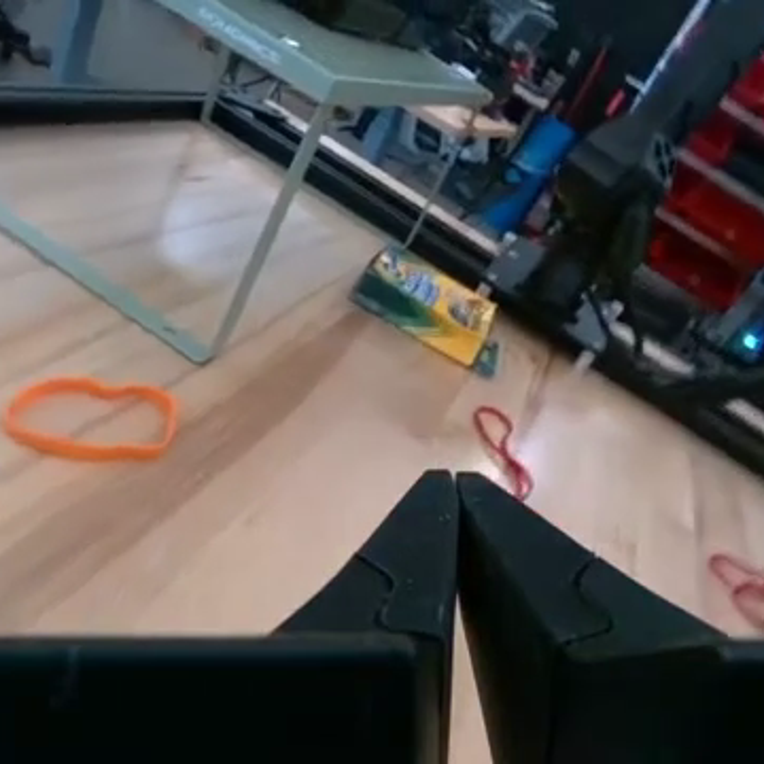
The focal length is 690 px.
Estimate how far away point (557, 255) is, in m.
0.599
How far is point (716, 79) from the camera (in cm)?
52.7
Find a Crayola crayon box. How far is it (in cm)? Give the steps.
Position in the image: (404, 293)
Opposite edges: (365, 268), (486, 339)
Size in pixels = √((486 − 365)² + (339 − 268)²) = 140 px
Actual size ≈ 9.9 cm
Distance = focal length × actual size / size in pixels = 690 × 9.9 / 140 = 48.8 cm
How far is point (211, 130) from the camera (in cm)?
62.9
